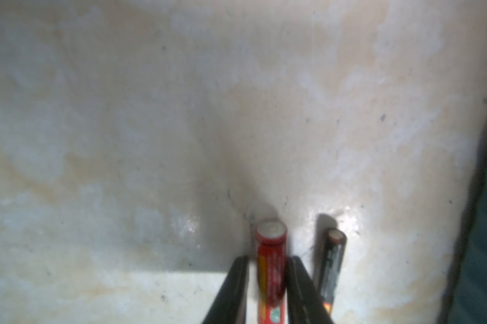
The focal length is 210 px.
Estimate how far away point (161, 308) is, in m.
0.100
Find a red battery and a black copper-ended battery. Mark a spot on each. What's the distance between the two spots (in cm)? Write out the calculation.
Red battery: pixel (271, 229), depth: about 8.5 cm
Black copper-ended battery: pixel (336, 239), depth: about 8.8 cm
Gap in the image plane: about 2.8 cm
Depth gap = 8.8 - 8.5 = 0.3 cm
Distance = sqrt(gap in the image plane^2 + depth gap^2) = sqrt(2.8^2 + 0.3^2) = 2.8 cm
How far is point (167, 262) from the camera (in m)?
0.094
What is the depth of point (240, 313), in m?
0.073
